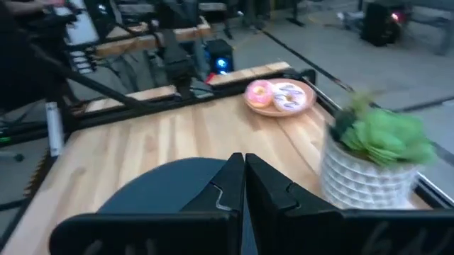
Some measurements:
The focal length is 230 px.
Camera-to-pink donut @ (x=259, y=89) range? A rough figure will do. Say it as you would aloud. Sixty-six centimetres
Test: the purple-white donut @ (x=289, y=99) width greater than 16 centimetres? True or false? False
I need the width of the pink donut @ (x=259, y=89). A rough figure will do. Say it as you would aloud. Eight centimetres
